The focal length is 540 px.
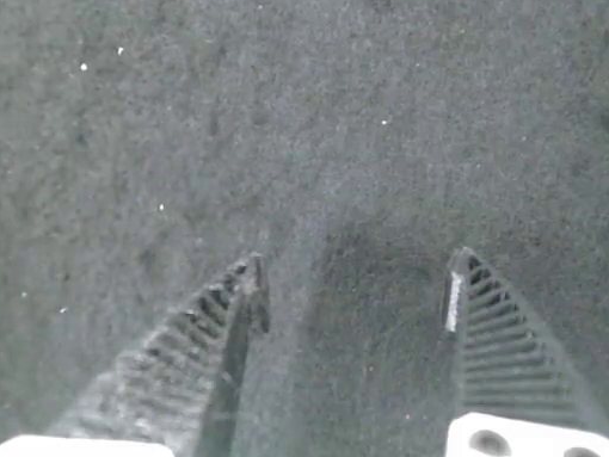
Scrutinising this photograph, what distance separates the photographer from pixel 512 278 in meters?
0.143

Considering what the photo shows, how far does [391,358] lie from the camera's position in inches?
5.74

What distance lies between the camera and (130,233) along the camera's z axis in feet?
0.495

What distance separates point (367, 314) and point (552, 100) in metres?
0.075

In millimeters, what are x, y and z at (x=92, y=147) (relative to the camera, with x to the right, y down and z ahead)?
(-59, -23, 151)

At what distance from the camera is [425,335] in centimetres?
14.5

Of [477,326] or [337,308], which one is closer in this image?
[477,326]

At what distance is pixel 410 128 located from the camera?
0.472ft

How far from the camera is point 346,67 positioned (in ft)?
0.476

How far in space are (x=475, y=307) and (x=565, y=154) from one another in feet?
0.175

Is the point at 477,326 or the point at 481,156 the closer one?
the point at 477,326

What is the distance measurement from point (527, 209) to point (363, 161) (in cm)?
4.5

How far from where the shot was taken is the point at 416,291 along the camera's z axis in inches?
5.70

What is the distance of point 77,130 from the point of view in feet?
0.496

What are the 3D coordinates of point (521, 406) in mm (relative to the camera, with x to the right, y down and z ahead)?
(37, 31, 95)

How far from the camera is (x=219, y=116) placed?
14.8 centimetres

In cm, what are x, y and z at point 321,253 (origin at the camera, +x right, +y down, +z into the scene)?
(0.5, 0.7, 14.7)

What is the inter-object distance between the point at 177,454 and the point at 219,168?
8.7 centimetres

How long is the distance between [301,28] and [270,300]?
75mm

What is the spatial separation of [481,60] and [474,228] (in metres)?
0.045

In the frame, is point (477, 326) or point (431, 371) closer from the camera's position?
point (477, 326)
